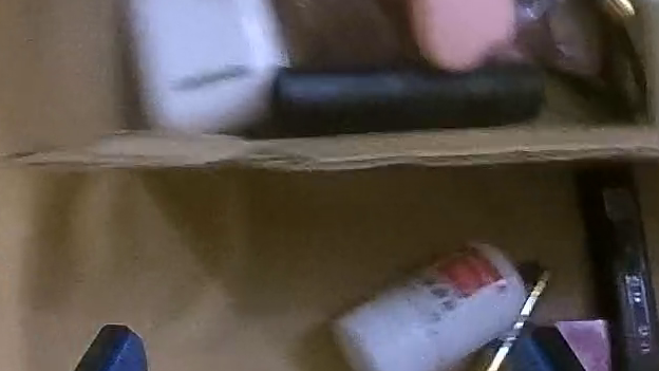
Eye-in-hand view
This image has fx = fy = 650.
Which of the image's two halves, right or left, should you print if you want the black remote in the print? right
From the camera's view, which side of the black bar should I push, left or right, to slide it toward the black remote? left
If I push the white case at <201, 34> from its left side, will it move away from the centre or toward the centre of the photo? toward the centre
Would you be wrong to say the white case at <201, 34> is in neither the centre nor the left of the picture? yes
